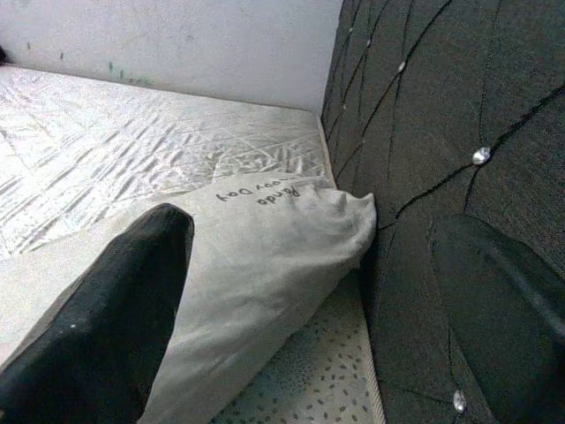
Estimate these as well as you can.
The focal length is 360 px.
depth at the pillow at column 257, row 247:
426 mm
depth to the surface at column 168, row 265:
81 mm
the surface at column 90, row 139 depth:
929 mm
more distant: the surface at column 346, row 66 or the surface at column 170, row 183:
The surface at column 346, row 66
